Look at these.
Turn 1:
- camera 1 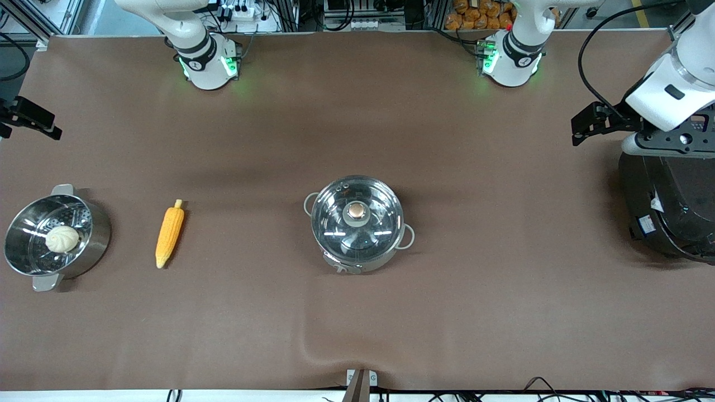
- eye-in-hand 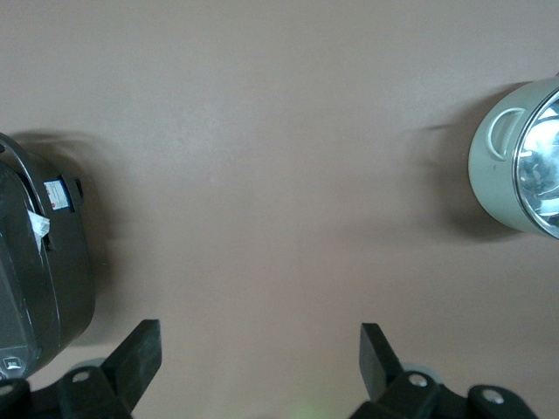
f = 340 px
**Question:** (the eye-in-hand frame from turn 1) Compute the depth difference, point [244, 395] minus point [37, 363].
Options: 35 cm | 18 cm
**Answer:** 18 cm

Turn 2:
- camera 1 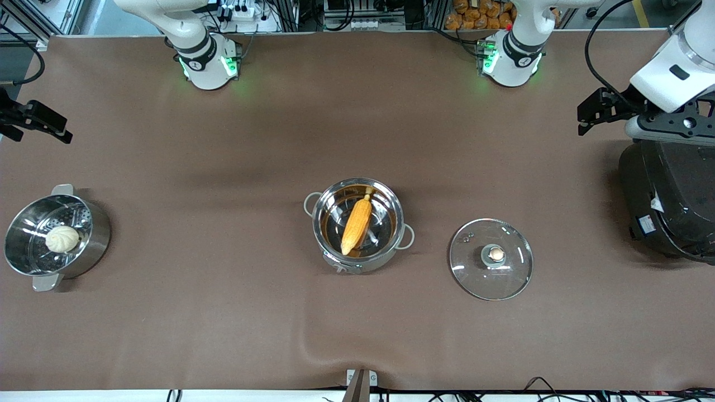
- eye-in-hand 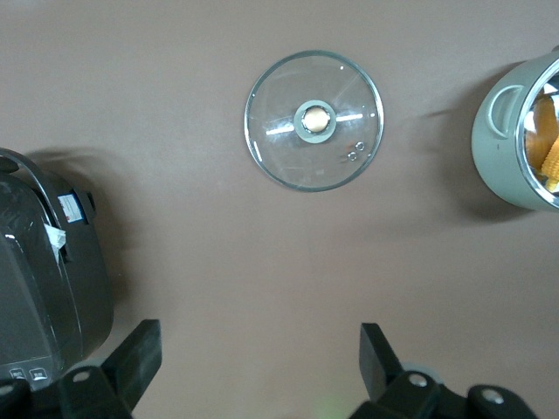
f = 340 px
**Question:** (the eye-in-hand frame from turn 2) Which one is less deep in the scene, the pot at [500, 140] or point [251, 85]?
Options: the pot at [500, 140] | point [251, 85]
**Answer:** the pot at [500, 140]

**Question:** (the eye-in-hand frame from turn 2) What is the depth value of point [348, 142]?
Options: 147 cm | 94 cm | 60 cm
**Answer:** 60 cm

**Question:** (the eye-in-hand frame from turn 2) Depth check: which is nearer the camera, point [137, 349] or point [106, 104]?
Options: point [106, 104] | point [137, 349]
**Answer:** point [137, 349]

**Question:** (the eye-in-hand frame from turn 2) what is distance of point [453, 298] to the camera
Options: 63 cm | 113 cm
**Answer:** 63 cm

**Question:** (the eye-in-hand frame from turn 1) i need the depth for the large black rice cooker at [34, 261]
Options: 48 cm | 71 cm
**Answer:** 48 cm

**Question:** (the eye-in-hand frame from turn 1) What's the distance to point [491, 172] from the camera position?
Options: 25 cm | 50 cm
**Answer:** 50 cm

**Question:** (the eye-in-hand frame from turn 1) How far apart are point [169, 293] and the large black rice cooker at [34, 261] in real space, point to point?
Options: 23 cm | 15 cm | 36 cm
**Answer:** 23 cm

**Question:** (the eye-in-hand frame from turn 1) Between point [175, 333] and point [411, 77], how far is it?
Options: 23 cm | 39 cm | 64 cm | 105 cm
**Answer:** 64 cm

